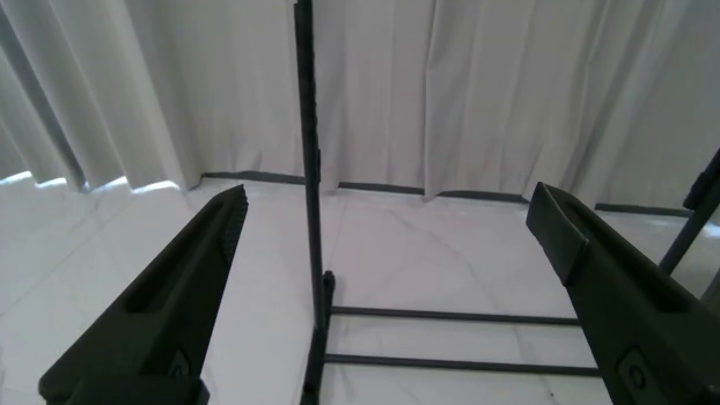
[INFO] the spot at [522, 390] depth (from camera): 816mm.
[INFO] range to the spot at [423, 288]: 1060mm.
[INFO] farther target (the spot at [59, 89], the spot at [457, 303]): The spot at [59, 89].
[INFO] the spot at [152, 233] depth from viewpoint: 1216mm.
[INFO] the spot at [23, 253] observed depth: 1121mm.
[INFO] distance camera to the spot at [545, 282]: 1086mm.
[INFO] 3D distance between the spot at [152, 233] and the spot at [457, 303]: 980mm.
